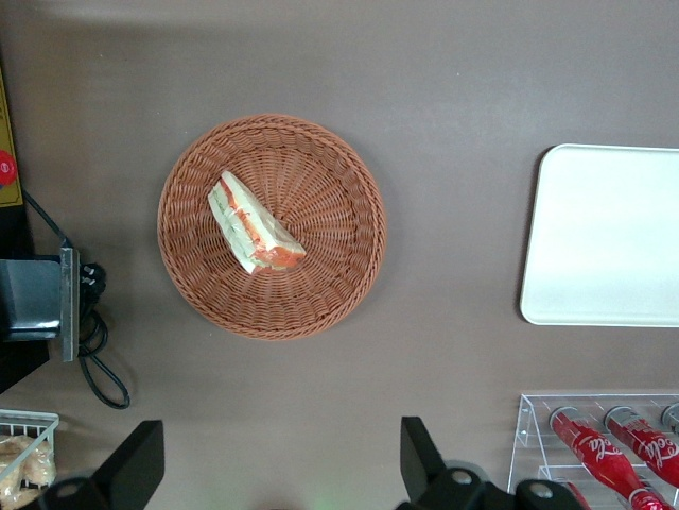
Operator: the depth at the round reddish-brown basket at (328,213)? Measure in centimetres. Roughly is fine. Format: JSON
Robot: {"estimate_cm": 57}
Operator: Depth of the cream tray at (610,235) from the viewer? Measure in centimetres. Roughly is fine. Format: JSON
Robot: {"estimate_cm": 60}
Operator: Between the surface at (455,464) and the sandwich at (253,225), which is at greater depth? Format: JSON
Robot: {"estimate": "surface at (455,464)"}
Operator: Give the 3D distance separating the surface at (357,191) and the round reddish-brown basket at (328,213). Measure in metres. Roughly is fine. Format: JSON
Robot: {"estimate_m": 0.05}
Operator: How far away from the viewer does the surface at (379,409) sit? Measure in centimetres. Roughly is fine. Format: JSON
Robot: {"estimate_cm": 65}
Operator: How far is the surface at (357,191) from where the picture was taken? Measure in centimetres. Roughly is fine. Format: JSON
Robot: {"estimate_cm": 54}
